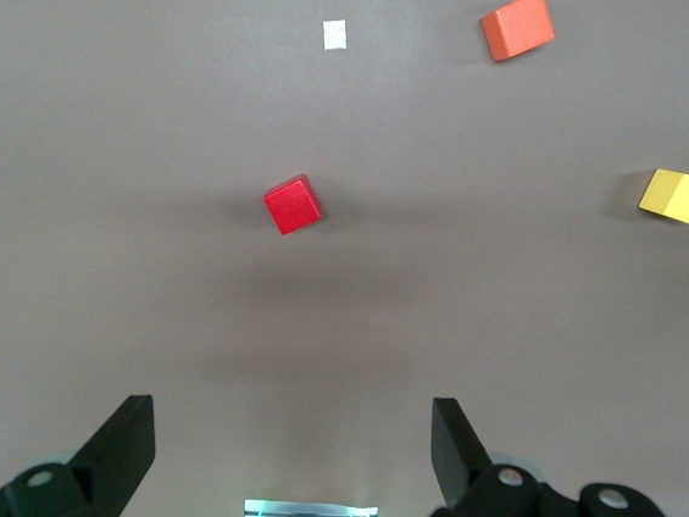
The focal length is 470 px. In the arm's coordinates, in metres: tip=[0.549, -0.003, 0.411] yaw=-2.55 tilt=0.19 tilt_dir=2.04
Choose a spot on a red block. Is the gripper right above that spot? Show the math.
Red block: at (292, 203)
Going straight down, the gripper lands at: (323, 184)
Offset right in the image ≈ -0.034 m
Offset up in the image ≈ -0.011 m
Image right, in the arm's axes = (cos(yaw), sin(yaw)) = (cos(-2.55), sin(-2.55)) = (-0.830, -0.558)
Image up, in the arm's axes = (-sin(yaw), cos(yaw)) = (0.558, -0.830)
Move = offset right × image right + offset up × image up = -0.034 × (-0.830, -0.558) + (-0.011) × (0.558, -0.830) = (0.022, 0.028) m
Goal = tip + move = (0.549, -0.003) + (0.022, 0.028) = (0.571, 0.025) m
Length of the move = √(0.022² + 0.028²) = 0.036 m
Lined up (within 0.02 m)? 0.036 ≥ 0.02, so no
